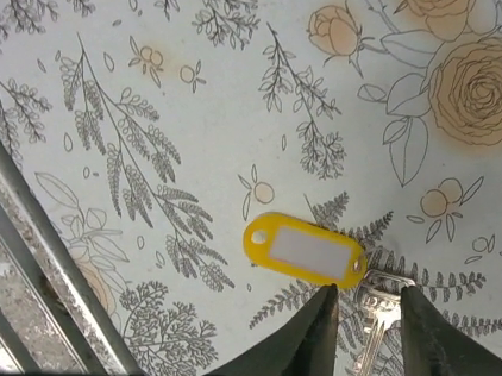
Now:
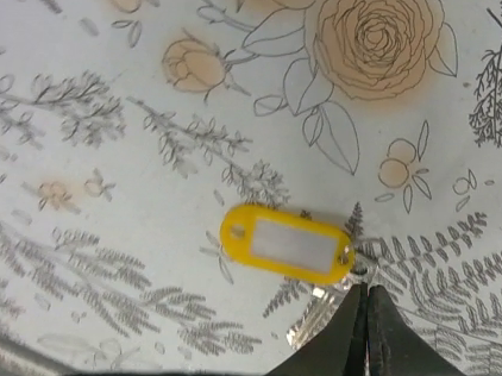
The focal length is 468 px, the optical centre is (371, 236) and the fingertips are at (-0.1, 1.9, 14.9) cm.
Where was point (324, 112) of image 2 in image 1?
[410, 124]
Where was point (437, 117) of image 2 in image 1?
[492, 178]
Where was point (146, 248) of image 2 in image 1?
[193, 149]
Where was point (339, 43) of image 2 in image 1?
[454, 80]
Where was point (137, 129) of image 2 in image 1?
[256, 50]
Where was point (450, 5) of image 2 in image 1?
out of view
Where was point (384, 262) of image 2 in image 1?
[383, 274]
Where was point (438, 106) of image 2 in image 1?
[498, 171]
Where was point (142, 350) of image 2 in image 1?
[123, 235]
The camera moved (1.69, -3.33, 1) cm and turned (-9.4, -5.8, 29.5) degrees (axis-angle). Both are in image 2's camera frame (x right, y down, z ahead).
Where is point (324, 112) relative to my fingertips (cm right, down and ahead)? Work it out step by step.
In image 1: (410, 124)
Lens distortion: small
With the camera's turn undone = (410, 124) rotated by (9.4, 5.8, -29.5) degrees = (375, 23)
Parallax in y = 23 − 112 = -89 px
Pixels from centre = 23 − 236 = -213 px
Depth = (focal length × move down − pixels from centre × move ahead) / parallax = (468 × (-3.33) − (-213) × 1) / (-89) = (-1558.44 − (-213)) / (-89) = -1345.44 / (-89) = 15.1 cm
Right of the camera = (x − centre x) × depth / focal length = (324 − 371) × 15.1 / 468 = -1.5 cm
Down from the camera = (y − centre y) × depth / focal length = (112 − 236) × 15.1 / 468 = -4.0 cm
From the fingertips = (right, down, depth) − fingertips = (-1.5, -4.0, 15.1) − (-0.1, 1.9, 14.9) = (-1.4, -5.9, 0.2) cm
Is that point where the fingertips would close? no
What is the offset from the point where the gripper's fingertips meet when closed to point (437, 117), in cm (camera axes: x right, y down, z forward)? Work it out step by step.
In image 1: (492, 178)
Lens distortion: small
With the camera's turn undone = (492, 178) rotated by (9.4, 5.8, -29.5) degrees = (480, 29)
Parallax in y = 29 − 117 = -88 px
Pixels from centre = 29 − 236 = -207 px
Depth = (focal length × move down − pixels from centre × move ahead) / parallax = (468 × (-3.33) − (-207) × 1) / (-88) = (-1558.44 − (-207)) / (-88) = -1351.44 / (-88) = 15.4 cm
Right of the camera = (x − centre x) × depth / focal length = (437 − 371) × 15.4 / 468 = 2.2 cm
Down from the camera = (y − centre y) × depth / focal length = (117 − 236) × 15.4 / 468 = -3.9 cm
From the fingertips = (right, down, depth) − fingertips = (2.2, -3.9, 15.4) − (-0.1, 1.9, 14.9) = (2.3, -5.8, 0.5) cm
Is that point where the fingertips would close? no
